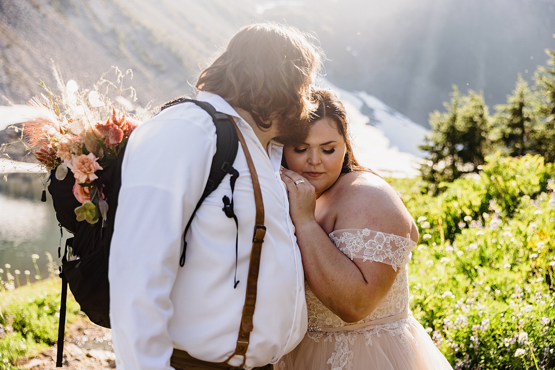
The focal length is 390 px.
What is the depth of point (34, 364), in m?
3.44
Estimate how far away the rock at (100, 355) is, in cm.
394.7
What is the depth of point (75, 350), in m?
3.96
